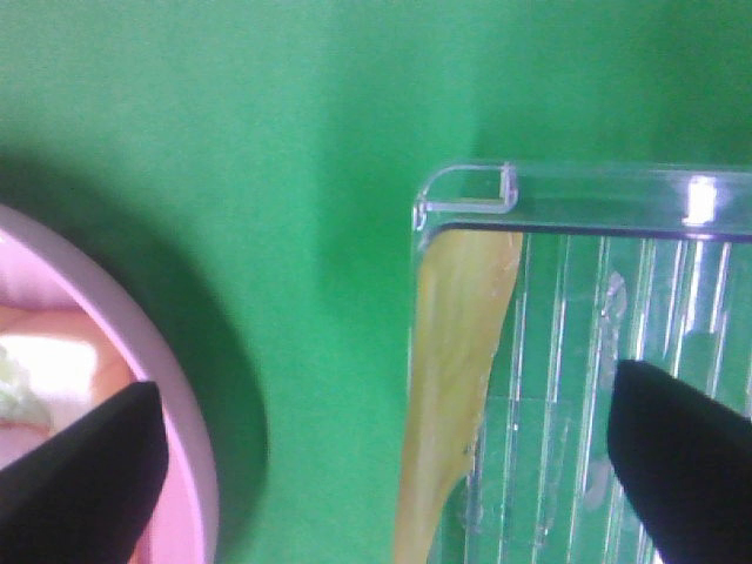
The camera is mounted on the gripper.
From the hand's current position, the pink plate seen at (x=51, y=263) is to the left.
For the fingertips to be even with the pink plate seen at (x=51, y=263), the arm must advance 2.3 inches.
